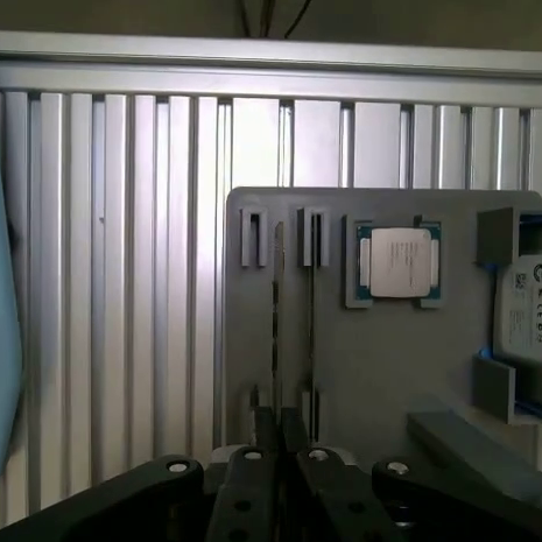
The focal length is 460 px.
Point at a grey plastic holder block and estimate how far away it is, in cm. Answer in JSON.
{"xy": [393, 353], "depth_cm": 29.4}
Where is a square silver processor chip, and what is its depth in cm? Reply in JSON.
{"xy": [400, 269], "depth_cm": 27.9}
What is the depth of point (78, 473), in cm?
29.5
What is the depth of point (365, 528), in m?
0.08
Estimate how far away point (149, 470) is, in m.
0.10
